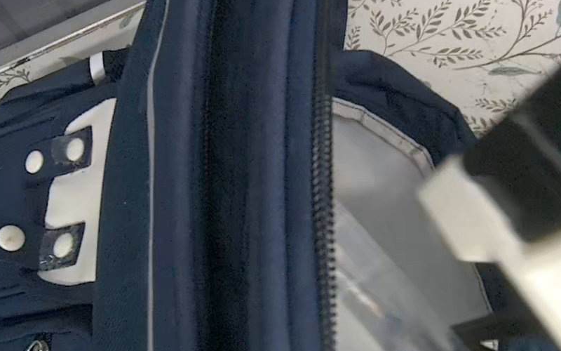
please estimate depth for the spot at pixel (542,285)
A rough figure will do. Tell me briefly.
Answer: 108 millimetres from the camera.
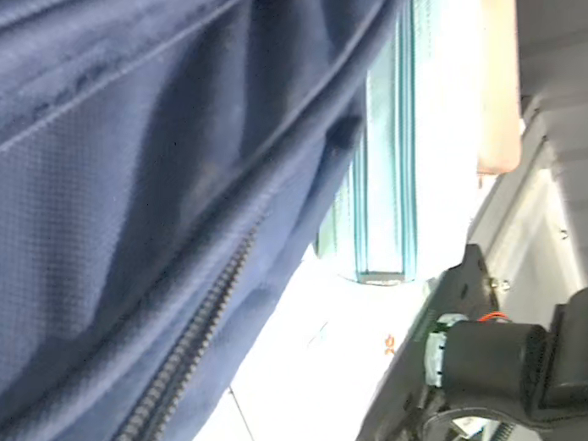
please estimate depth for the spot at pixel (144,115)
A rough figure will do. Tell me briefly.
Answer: 87 millimetres from the camera.
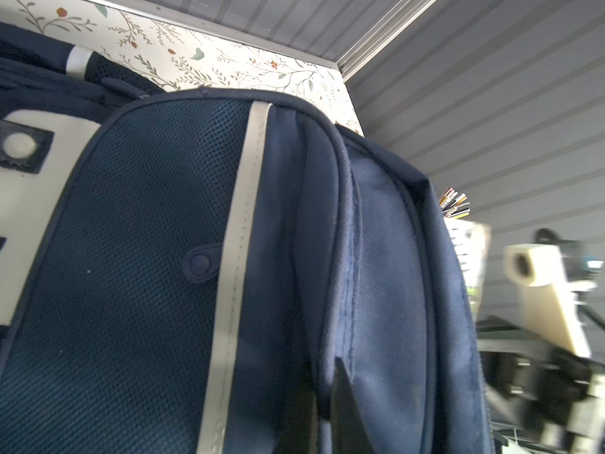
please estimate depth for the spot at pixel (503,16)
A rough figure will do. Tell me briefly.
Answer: 456 millimetres from the camera.
